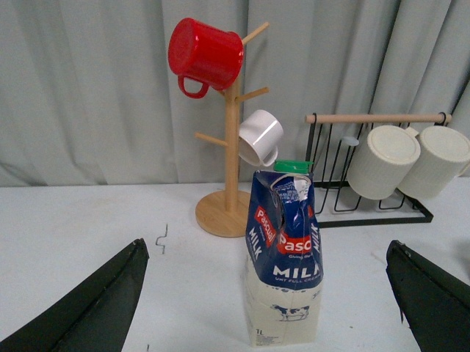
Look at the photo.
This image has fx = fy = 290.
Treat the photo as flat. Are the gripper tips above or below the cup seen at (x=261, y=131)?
below
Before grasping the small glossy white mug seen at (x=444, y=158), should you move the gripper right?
yep
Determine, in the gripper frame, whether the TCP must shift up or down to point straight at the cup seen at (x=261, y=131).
down
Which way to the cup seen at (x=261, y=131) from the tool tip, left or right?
right
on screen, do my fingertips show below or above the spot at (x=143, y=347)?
above
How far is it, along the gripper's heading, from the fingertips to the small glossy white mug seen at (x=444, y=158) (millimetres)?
290
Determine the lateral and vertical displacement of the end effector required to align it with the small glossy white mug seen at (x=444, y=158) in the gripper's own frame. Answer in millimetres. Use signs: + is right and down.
(284, 106)
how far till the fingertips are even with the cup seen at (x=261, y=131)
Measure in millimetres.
353
